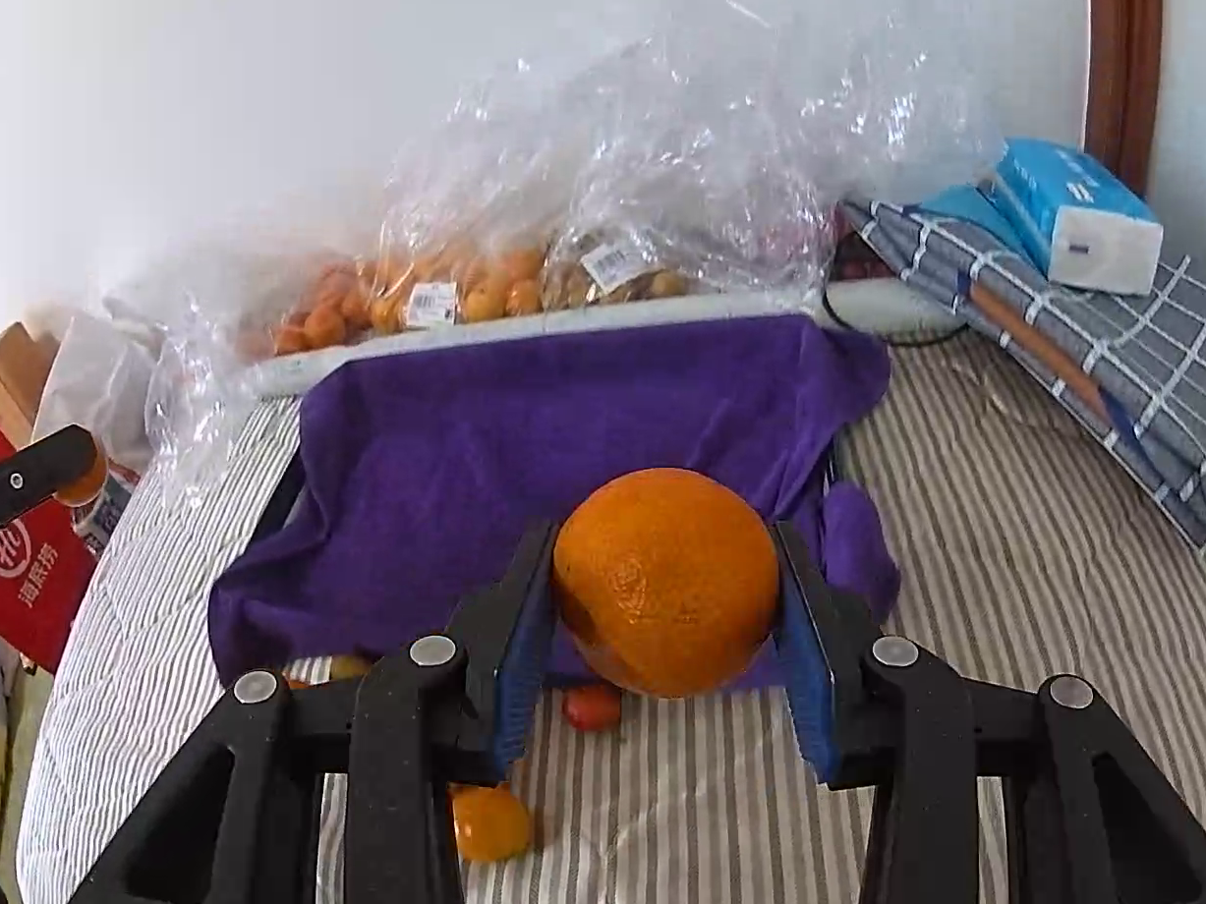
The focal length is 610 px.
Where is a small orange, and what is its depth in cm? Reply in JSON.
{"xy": [664, 562], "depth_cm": 9.4}
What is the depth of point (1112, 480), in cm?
26.1
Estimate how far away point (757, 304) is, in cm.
36.9
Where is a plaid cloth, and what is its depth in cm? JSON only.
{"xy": [1173, 428], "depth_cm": 21.6}
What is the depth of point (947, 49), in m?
0.42
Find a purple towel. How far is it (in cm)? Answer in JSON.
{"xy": [430, 456], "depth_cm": 35.8}
